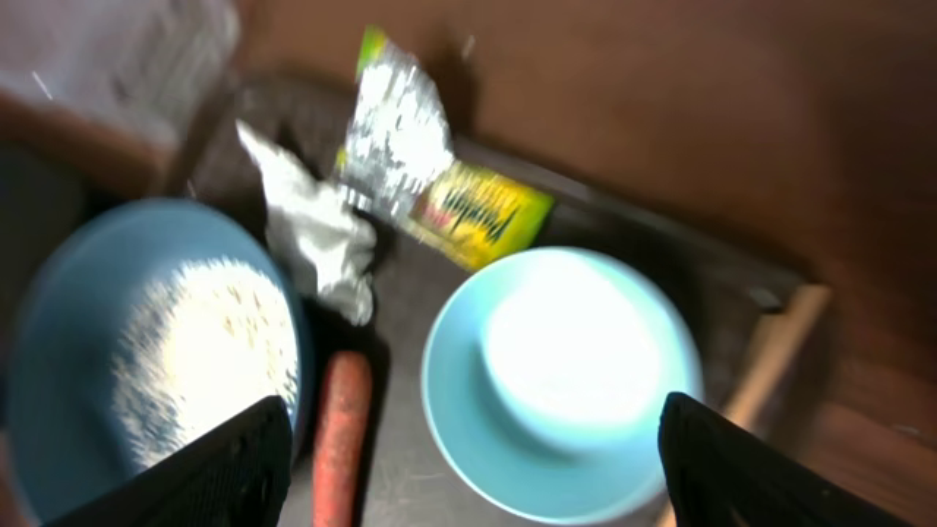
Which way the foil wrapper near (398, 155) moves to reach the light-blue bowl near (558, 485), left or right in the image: right.
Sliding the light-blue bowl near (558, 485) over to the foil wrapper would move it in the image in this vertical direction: up.
